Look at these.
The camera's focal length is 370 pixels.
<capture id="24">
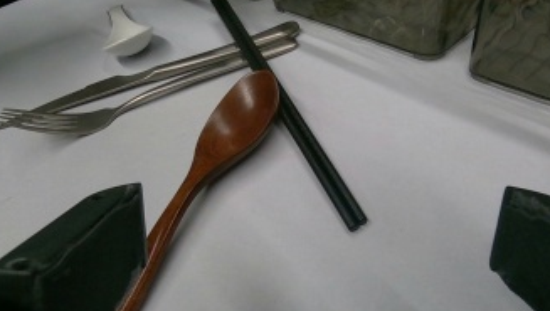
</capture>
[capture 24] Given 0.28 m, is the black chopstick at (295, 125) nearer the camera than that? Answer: Yep
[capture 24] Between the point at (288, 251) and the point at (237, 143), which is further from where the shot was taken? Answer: point at (237, 143)
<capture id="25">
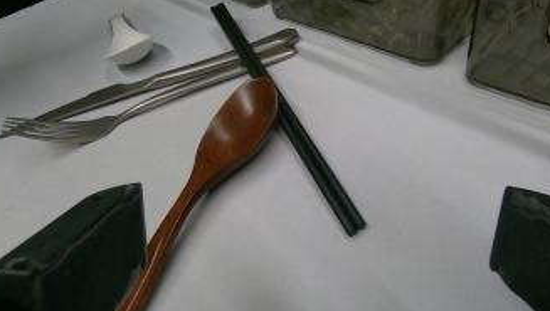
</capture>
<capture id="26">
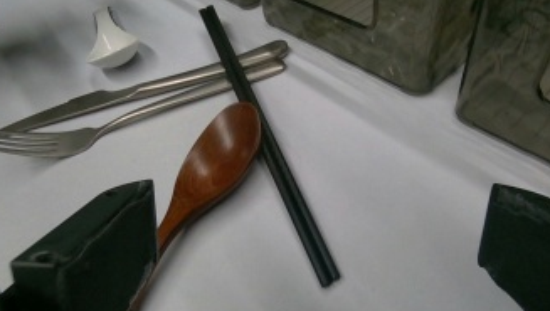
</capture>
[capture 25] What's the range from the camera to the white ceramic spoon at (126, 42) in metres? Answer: 0.30
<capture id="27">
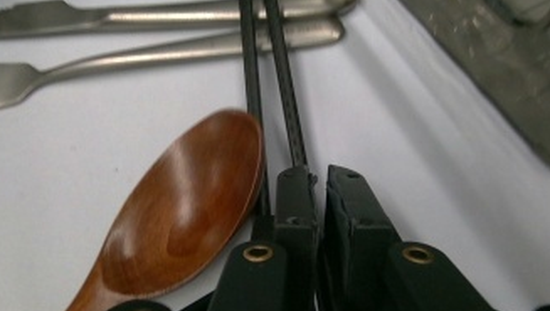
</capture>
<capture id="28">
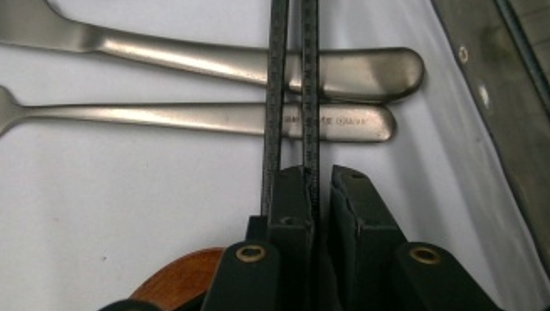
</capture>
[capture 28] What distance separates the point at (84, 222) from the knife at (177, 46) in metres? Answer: 0.07
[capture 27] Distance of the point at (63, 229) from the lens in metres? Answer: 0.13
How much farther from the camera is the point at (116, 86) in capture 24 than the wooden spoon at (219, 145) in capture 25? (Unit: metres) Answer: 0.07
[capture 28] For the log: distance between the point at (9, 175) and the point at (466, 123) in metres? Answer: 0.15
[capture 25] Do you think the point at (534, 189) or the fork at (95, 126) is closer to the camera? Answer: point at (534, 189)
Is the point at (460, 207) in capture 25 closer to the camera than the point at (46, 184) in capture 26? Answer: Yep
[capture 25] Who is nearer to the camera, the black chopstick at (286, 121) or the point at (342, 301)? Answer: point at (342, 301)
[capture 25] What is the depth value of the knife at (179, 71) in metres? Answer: 0.27
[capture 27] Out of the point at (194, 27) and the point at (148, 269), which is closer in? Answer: point at (148, 269)
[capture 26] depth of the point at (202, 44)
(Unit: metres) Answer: 0.29
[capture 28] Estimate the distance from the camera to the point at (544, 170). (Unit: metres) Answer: 0.09
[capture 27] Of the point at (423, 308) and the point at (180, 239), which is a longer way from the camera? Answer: point at (180, 239)
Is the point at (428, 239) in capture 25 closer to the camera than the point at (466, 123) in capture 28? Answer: Nope
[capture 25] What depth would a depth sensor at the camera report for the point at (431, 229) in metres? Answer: 0.14
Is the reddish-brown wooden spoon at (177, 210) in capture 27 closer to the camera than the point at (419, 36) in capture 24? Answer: Yep
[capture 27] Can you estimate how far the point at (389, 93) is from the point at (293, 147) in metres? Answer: 0.04
